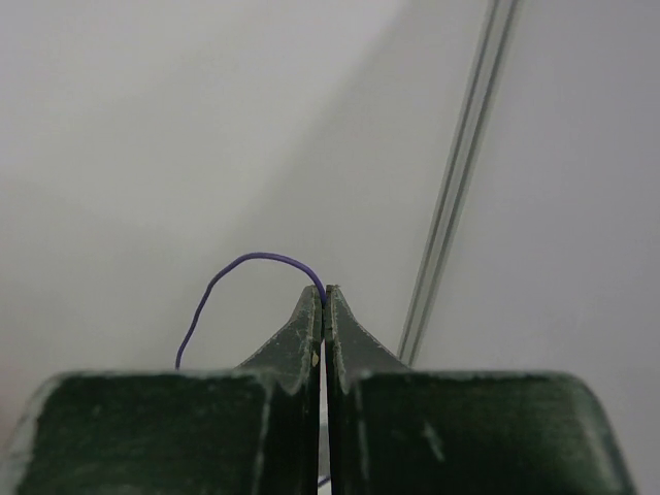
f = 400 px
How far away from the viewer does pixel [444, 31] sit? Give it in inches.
About 19.8in.
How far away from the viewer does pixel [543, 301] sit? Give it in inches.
About 19.0in.
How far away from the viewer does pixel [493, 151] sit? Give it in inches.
About 21.8in.
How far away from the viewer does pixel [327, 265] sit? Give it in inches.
About 24.7in.
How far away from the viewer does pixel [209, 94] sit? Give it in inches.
About 17.9in.
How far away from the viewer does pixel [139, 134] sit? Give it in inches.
About 17.8in.
